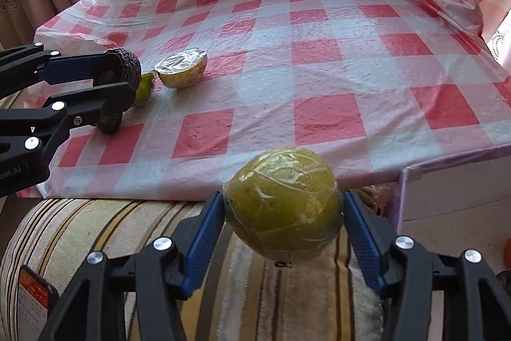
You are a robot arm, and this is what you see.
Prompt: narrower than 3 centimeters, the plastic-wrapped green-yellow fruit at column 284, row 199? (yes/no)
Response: no

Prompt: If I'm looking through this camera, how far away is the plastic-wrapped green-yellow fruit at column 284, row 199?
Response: about 10.0 centimeters

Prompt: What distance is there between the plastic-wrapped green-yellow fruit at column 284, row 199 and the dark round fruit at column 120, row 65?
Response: about 11.9 centimeters

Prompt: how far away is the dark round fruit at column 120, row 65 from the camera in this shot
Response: about 11.8 centimeters

